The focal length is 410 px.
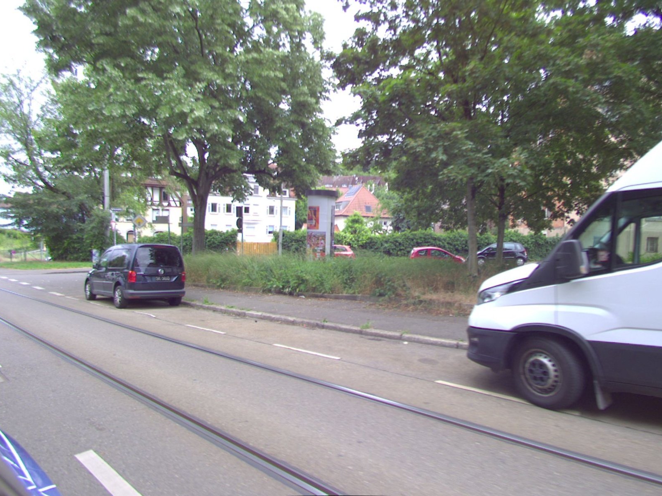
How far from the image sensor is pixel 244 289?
14.2 meters

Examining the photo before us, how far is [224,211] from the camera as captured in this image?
2480 inches

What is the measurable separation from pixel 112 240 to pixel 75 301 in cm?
2459

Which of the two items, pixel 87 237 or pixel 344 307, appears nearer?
pixel 344 307

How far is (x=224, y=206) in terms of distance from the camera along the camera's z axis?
62963 mm

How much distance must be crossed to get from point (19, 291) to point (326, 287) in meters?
13.3

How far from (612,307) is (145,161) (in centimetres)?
2324

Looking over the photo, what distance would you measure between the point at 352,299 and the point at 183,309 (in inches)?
197

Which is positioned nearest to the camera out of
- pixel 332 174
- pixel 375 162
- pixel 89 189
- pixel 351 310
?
pixel 351 310

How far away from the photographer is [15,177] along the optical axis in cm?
3621

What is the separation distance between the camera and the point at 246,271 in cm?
1531

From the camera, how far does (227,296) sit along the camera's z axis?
13.4m

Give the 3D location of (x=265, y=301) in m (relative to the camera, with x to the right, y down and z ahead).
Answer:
(-1.94, 1.54, 12.32)

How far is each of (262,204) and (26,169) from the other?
111 ft

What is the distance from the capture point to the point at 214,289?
15.5 m

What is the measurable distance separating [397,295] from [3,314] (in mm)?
9710

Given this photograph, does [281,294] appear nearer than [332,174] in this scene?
Yes

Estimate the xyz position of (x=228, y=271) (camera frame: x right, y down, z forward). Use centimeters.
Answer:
(-370, 83, 1506)

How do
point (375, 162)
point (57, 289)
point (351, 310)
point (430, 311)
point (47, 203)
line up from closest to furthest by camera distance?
point (430, 311) → point (351, 310) → point (375, 162) → point (57, 289) → point (47, 203)

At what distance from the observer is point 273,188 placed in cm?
2419

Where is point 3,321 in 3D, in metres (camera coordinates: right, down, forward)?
(-7.34, 1.60, 9.46)

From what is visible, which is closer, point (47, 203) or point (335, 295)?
point (335, 295)

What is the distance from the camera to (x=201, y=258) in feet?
54.7
